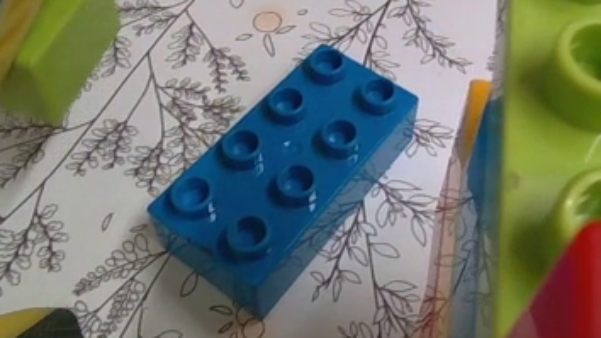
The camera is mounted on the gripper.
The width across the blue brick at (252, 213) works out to 1.3 inches.
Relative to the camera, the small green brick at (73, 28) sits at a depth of 5.4 inches.
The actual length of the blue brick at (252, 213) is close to 2.5 inches.
